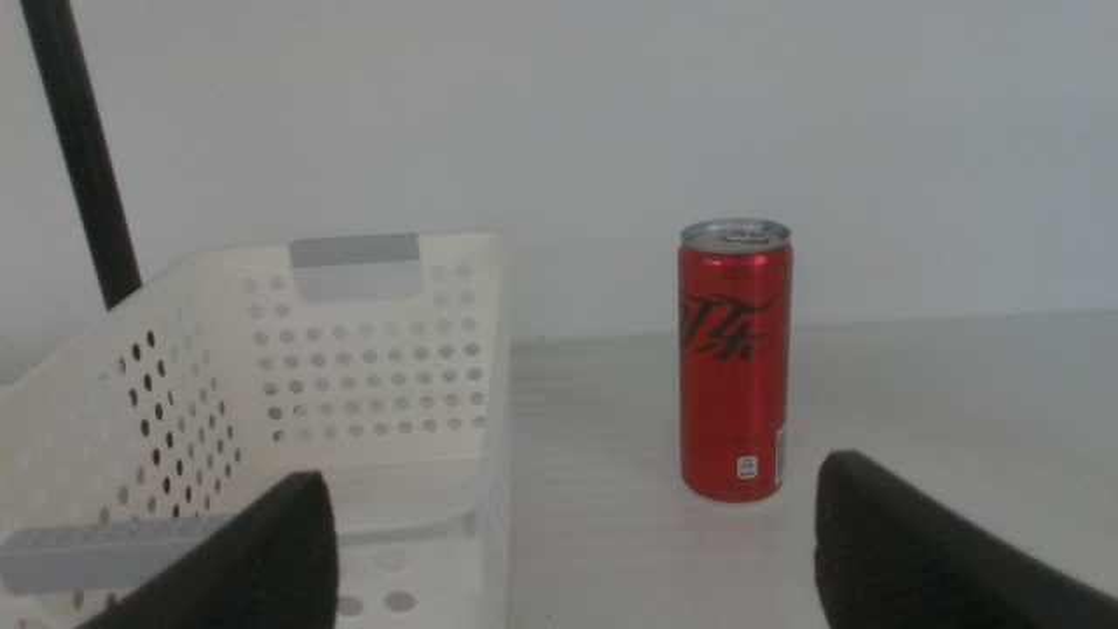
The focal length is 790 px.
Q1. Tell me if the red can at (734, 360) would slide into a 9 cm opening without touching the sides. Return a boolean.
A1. true

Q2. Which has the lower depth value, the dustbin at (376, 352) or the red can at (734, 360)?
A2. the red can

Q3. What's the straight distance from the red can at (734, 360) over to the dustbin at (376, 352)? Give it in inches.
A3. 8.2 in

